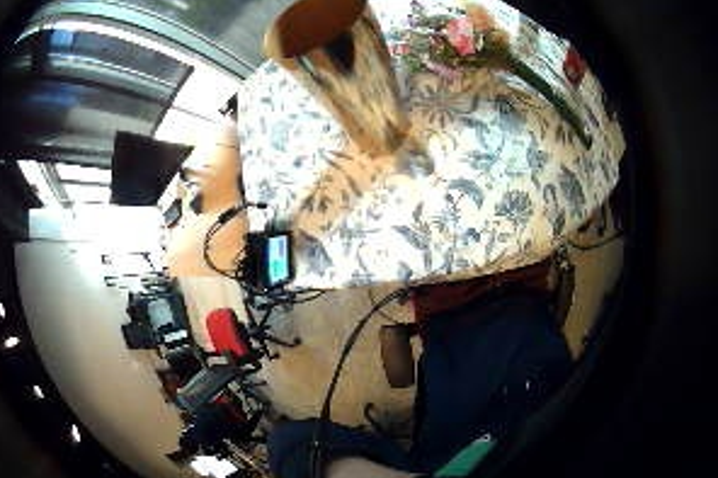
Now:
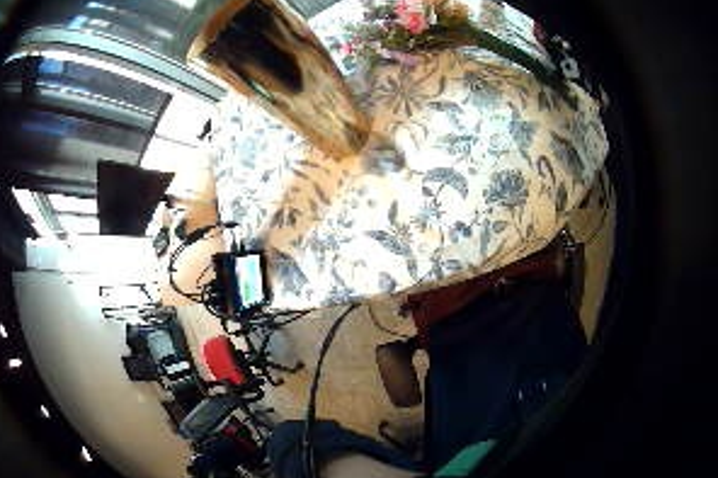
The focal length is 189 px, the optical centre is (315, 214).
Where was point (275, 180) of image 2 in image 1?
[307, 167]
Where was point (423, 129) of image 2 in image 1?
[452, 141]
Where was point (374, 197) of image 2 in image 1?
[403, 196]
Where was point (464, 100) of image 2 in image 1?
[492, 121]
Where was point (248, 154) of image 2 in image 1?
[279, 137]
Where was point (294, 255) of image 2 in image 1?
[322, 239]
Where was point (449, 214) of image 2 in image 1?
[465, 220]
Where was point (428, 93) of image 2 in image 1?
[461, 108]
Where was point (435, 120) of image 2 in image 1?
[464, 134]
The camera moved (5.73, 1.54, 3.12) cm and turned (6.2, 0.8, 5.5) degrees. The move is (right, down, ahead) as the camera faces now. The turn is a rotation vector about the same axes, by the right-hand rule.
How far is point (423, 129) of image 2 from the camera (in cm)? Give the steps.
Same point in image 1: (452, 141)
Lens distortion: too large to triangulate
Depth ≈ 26.5 cm
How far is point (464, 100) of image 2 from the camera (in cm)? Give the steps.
Same point in image 1: (492, 121)
Lens distortion: too large to triangulate
Depth ≈ 22.6 cm
